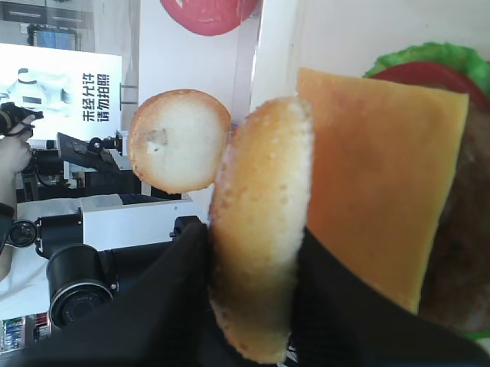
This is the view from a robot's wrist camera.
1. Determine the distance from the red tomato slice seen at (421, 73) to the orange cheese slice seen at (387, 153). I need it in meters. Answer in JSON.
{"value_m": 0.036}
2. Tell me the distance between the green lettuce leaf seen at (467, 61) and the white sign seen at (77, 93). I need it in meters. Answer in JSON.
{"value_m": 3.173}
